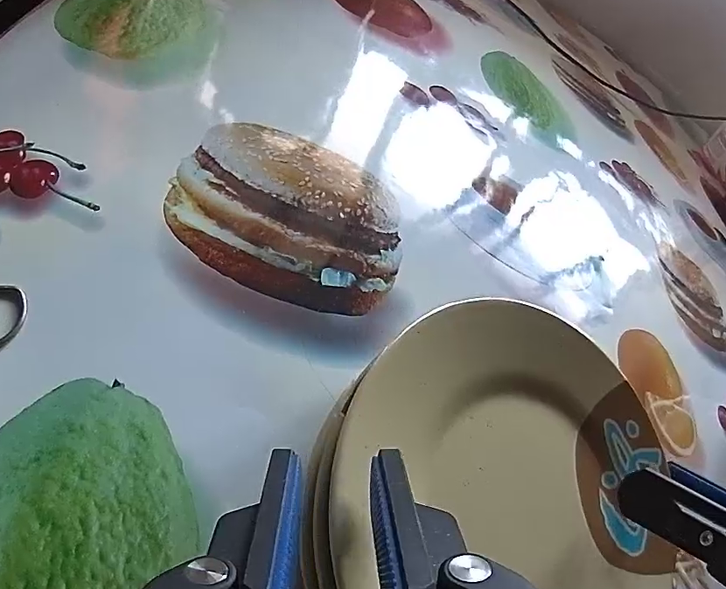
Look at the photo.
1. i need the depth for the surface at (105, 388)
a) 141 millimetres
b) 242 millimetres
a)
2. i need the depth for the surface at (366, 142)
a) 247 millimetres
b) 348 millimetres
c) 492 millimetres
a)
3. i need the depth for the surface at (482, 546)
a) 141 millimetres
b) 303 millimetres
a)
